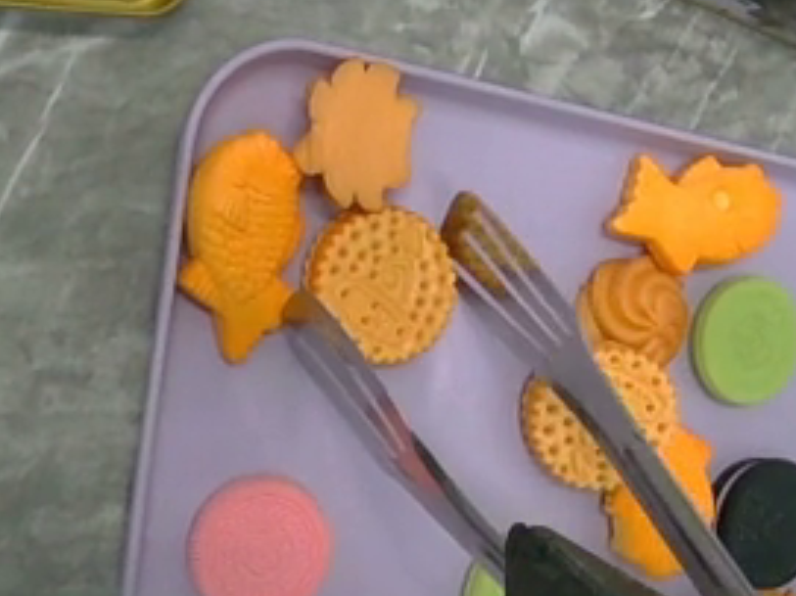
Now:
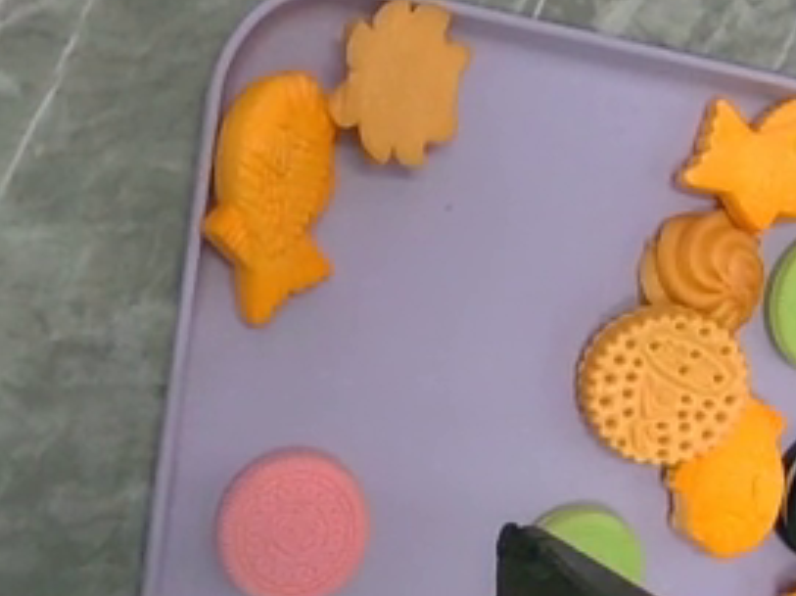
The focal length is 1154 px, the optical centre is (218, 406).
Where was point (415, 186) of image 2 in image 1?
[373, 231]
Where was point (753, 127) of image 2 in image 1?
[673, 180]
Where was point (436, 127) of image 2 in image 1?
[392, 174]
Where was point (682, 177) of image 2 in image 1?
[612, 225]
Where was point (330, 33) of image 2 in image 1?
[292, 91]
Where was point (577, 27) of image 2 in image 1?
[513, 88]
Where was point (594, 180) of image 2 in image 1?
[532, 227]
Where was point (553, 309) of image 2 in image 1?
[498, 345]
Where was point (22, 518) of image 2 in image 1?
[4, 539]
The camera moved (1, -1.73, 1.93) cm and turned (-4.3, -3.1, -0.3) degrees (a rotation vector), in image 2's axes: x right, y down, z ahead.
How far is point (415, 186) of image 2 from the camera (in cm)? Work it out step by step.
Match in image 1: (373, 231)
Lens distortion: small
Corrected for the turn = (373, 231) rotated by (4.3, 3.1, 0.3) degrees = (441, 140)
Disparity in y = 140 − 186 = -46 px
Pixels from centre = 140 − 406 = -266 px
Depth = (focal length × move down − pixels from centre × move ahead) ÷ disparity = (1154 × (-1.73) − (-266) × 1.93) ÷ (-46) = (-1996.42 − (-513.38)) ÷ (-46) = -1483.04 ÷ (-46) = 32.2 cm
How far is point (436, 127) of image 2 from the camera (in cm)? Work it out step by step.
Match in image 1: (392, 174)
Lens distortion: small
Corrected for the turn = (392, 174) rotated by (4.3, 3.1, 0.3) degrees = (462, 81)
Disparity in y = 81 − 127 = -46 px
Pixels from centre = 81 − 406 = -325 px
Depth = (focal length × move down − pixels from centre × move ahead) ÷ disparity = (1154 × (-1.73) − (-325) × 1.93) ÷ (-46) = (-1996.42 − (-627.25)) ÷ (-46) = -1369.17 ÷ (-46) = 29.8 cm
